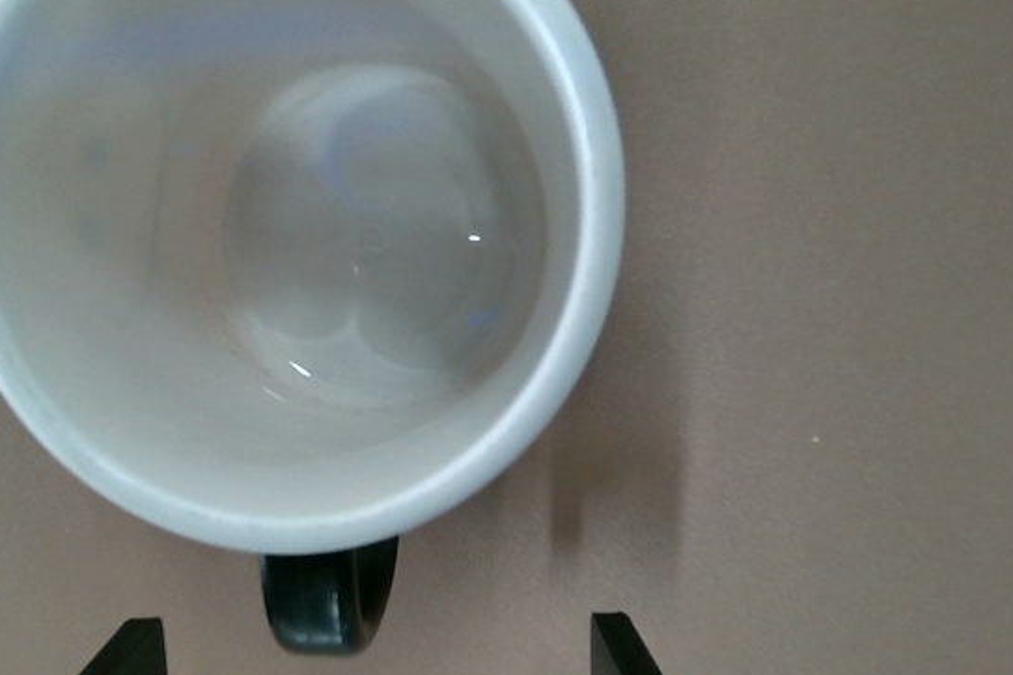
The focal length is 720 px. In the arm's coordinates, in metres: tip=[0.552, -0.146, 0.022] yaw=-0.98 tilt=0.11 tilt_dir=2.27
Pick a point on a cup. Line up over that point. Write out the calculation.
Cup: at (280, 168)
Spot straight below the gripper: (397, 574)
Error right in the image ≈ -0.029 m
Error up in the image ≈ 0.106 m
Image right, in the arm's axes = (cos(yaw), sin(yaw)) = (cos(-0.98), sin(-0.98)) = (0.557, -0.830)
Image up, in the arm's axes = (-sin(yaw), cos(yaw)) = (0.830, 0.557)
Move = error right × image right + error up × image up = -0.029 × (0.557, -0.830) + 0.106 × (0.830, 0.557) = (0.072, 0.083) m
Target = tip + move = (0.552, -0.146) + (0.072, 0.083) = (0.624, -0.063) m
Distance to move = √(0.072² + 0.083²) = 0.110 m
Lined up before the move (within 0.02 m)? 0.110 ≥ 0.02, so no
